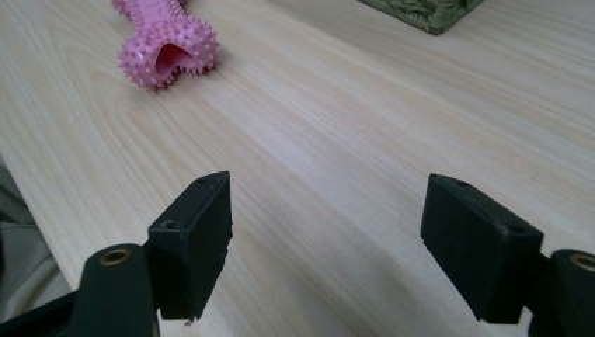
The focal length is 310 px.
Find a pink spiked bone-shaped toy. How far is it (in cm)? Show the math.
Pixel: (171, 45)
Edges: (124, 44), (218, 44)
Size in pixels = 218 − 124 = 94 px
Actual size ≈ 5.3 cm
Distance from the camera = focal length × actual size / size in pixels = 310 × 5.3 / 94 = 17.5 cm
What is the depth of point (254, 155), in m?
0.161
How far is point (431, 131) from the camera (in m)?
0.156
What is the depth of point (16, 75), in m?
0.215
